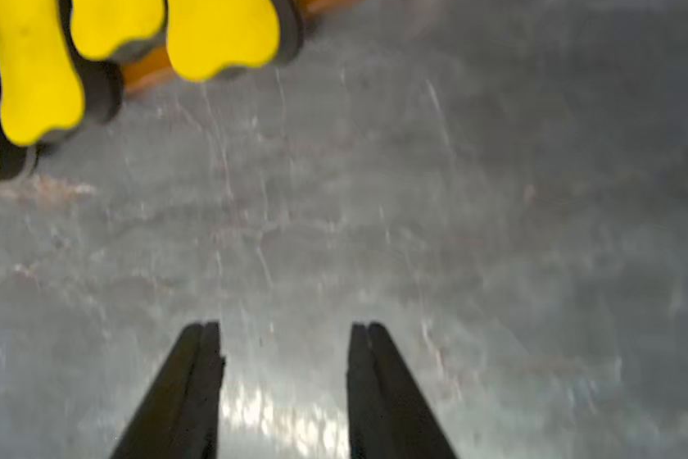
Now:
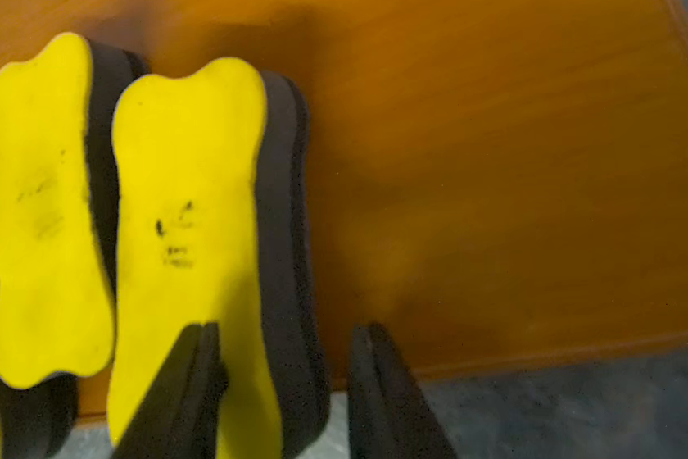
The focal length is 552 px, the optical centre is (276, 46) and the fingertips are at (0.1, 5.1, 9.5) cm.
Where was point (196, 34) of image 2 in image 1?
out of view
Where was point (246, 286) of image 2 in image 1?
out of view
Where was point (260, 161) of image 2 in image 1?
out of view
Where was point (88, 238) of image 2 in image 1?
out of view
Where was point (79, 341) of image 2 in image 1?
[139, 17]
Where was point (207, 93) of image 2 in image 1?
out of view
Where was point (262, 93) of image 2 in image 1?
out of view
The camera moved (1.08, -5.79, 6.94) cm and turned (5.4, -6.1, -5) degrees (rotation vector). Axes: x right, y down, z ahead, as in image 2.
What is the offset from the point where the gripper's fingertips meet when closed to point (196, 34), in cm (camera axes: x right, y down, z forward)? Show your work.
Match in image 1: out of view, so can't triangulate
Depth ≈ 14.3 cm
Right of the camera = (x - centre x) · depth / focal length = (196 - 276) · 14.3 / 552 = -2.1 cm
Down from the camera = (y - centre y) · depth / focal length = (34 - 46) · 14.3 / 552 = -0.3 cm
Offset = (right, down, depth) - fingertips = (-2.1, -0.3, 14.3) - (0.1, 5.1, 9.5) = (-2.2, -5.4, 4.8) cm
If I closed now, would that point be between the fingertips? no
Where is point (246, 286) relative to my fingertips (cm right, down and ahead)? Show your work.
Match in image 1: out of view, so can't triangulate
Depth ≈ 9.6 cm
Right of the camera ≈ -0.5 cm
Down from the camera ≈ 3.9 cm
Offset = (right, down, depth) - fingertips = (-0.5, 3.9, 9.6) - (0.1, 5.1, 9.5) = (-0.6, -1.2, 0.1) cm
If I closed now, would that point be between the fingertips? maybe
